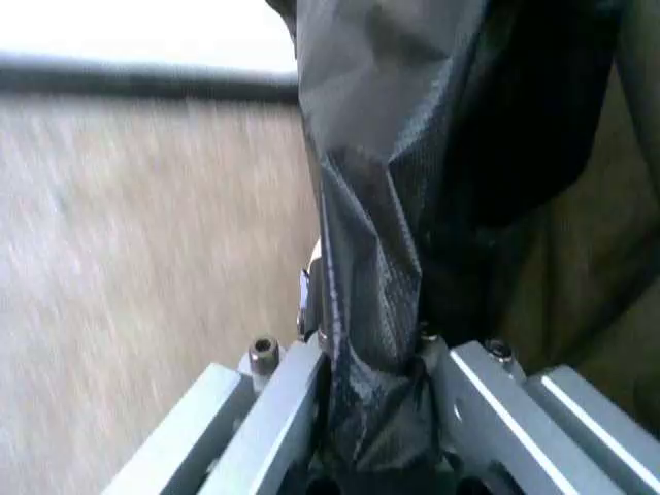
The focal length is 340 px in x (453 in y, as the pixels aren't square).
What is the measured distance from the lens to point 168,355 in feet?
1.247

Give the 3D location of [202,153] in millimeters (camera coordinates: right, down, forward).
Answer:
(-179, -103, 468)

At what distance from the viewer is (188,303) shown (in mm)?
404

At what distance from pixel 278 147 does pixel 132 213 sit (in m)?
0.206

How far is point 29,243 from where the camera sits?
0.384 meters

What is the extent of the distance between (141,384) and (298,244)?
21.9 centimetres

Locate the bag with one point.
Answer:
(361,310)

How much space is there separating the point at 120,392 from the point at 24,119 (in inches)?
12.56

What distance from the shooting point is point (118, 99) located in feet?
1.512

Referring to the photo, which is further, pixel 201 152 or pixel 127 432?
pixel 201 152

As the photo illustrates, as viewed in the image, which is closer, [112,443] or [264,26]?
[112,443]

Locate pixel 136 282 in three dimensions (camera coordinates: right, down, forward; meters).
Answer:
(-0.231, 0.028, 0.396)

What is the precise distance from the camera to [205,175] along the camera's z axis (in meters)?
0.459

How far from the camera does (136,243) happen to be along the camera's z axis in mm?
411

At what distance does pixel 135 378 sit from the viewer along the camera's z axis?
36.1 centimetres

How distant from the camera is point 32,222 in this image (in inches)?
15.50
